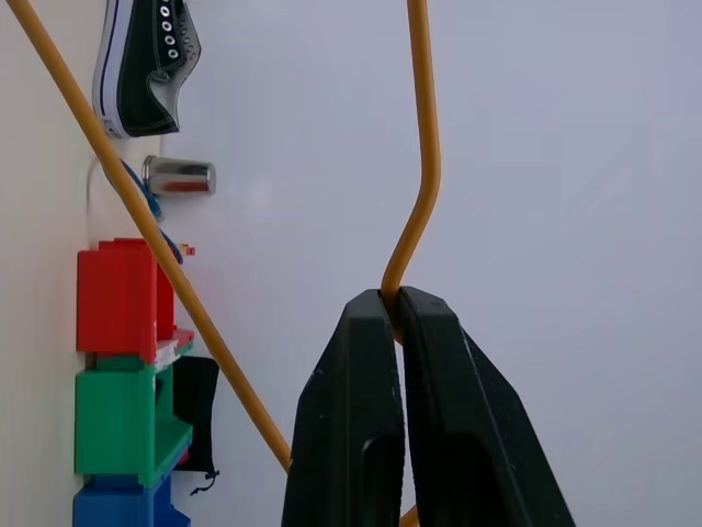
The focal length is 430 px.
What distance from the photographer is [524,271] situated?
0.689 metres

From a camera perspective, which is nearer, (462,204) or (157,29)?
(157,29)

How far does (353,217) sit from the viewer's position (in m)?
0.663

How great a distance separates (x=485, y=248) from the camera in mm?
682

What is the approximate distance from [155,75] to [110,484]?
0.457 meters

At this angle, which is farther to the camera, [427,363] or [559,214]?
[559,214]

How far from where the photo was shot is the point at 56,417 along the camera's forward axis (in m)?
0.407

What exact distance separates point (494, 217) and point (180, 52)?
1.643ft

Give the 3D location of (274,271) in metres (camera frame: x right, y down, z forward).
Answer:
(-0.108, 0.013, 0.653)

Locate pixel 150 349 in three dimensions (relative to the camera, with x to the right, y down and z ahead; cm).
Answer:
(-20.2, 8.9, 44.4)

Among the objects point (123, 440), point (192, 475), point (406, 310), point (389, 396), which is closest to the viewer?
point (389, 396)

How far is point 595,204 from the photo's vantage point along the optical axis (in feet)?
2.305

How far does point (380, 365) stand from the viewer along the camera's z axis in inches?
2.62

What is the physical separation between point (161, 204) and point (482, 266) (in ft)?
1.631

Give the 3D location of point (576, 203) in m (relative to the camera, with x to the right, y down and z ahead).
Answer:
(0.372, -0.097, 0.699)

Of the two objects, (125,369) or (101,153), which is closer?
(101,153)

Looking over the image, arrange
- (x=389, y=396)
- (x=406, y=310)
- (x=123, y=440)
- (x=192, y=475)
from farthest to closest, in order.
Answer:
(x=192, y=475), (x=123, y=440), (x=406, y=310), (x=389, y=396)

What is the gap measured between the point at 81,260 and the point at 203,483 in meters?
0.385

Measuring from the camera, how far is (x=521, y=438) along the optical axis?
0.060 meters

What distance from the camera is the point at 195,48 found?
1.818 feet

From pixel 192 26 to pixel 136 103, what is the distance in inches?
5.92

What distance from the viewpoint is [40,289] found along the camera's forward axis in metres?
0.377

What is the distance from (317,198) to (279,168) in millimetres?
73
